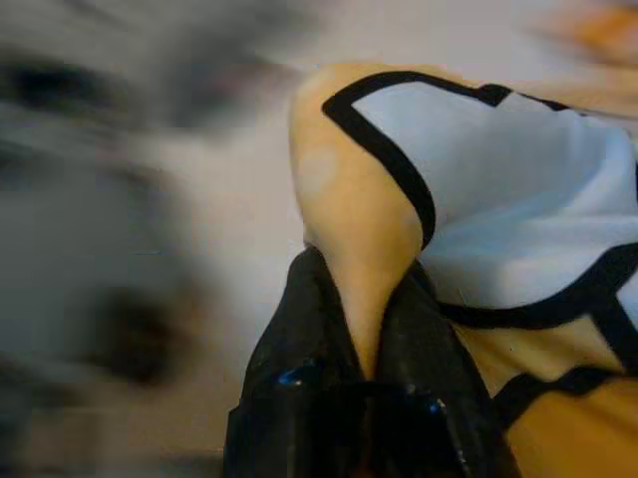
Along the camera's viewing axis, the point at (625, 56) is 28 centimeters out.
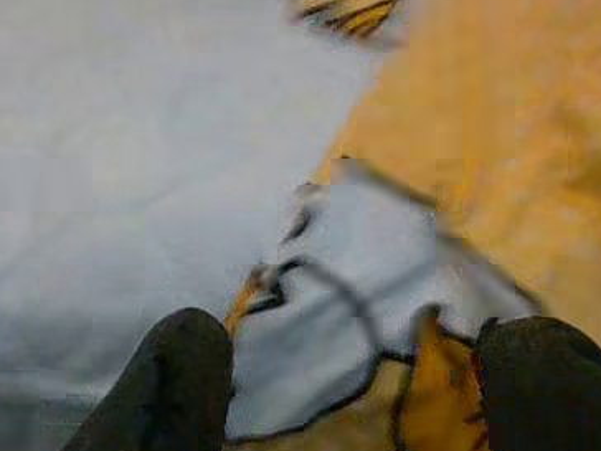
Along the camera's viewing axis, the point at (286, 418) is 39 centimeters out.
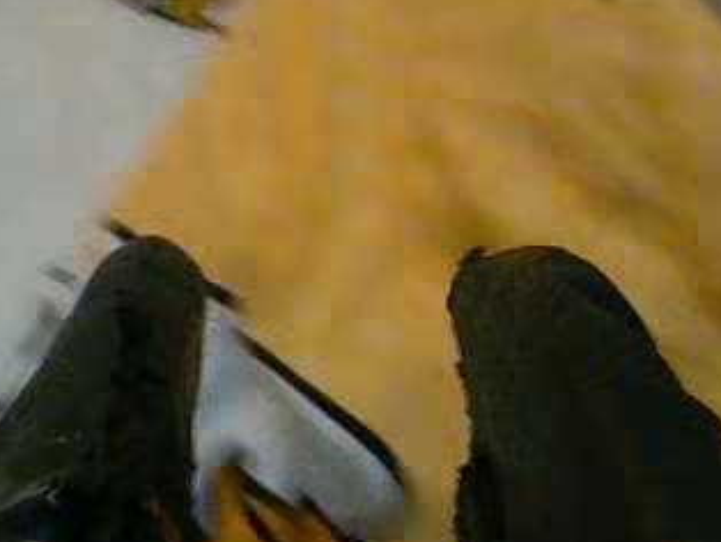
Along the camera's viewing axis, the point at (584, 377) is 8 centimeters out.
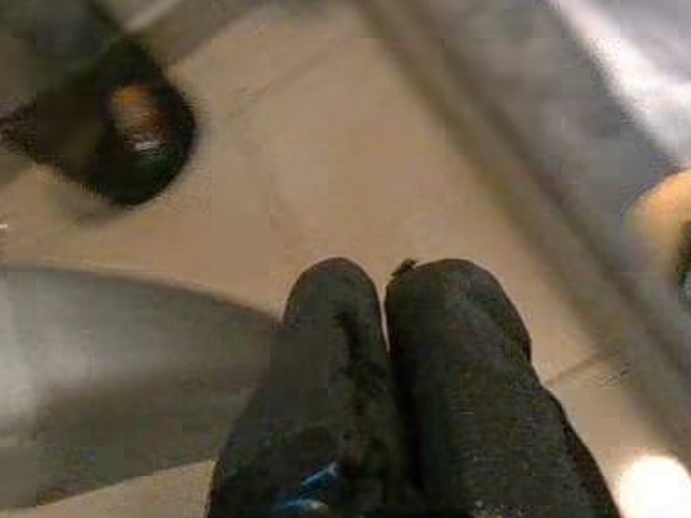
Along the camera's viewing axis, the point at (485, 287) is 9 centimeters out.
